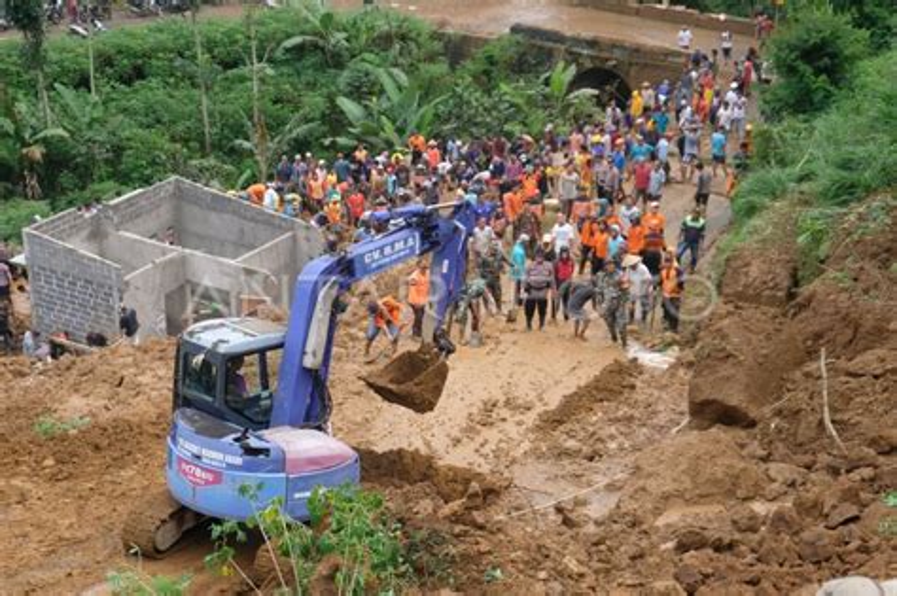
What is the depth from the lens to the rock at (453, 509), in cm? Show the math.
Opposite edges: (438, 515), (465, 501)
Actual size across the view ~ 27.6 cm
Size in pixels = sqrt((465 - 438)**2 + (515 - 501)**2) = 30 px
Focal length ~ 1360 px
Distance = focal length * actual size / size in pixels = 1360 * 27.6 / 30 = 1251.2 cm
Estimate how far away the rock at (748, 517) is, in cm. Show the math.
Opposite edges: (730, 516), (766, 516)
Actual size across the view ~ 29.7 cm
Size in pixels = 766 - 730 = 36 px
Distance = focal length * actual size / size in pixels = 1360 * 29.7 / 36 = 1122.0 cm
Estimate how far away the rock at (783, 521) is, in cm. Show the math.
Opposite edges: (768, 522), (801, 522)
Actual size across the view ~ 26.4 cm
Size in pixels = 801 - 768 = 33 px
Distance = focal length * actual size / size in pixels = 1360 * 26.4 / 33 = 1088.0 cm
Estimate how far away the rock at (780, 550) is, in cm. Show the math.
Opposite edges: (757, 551), (797, 552)
Actual size across the view ~ 30.6 cm
Size in pixels = sqrt((797 - 757)**2 + (552 - 551)**2) = 40 px
Distance = focal length * actual size / size in pixels = 1360 * 30.6 / 40 = 1040.4 cm
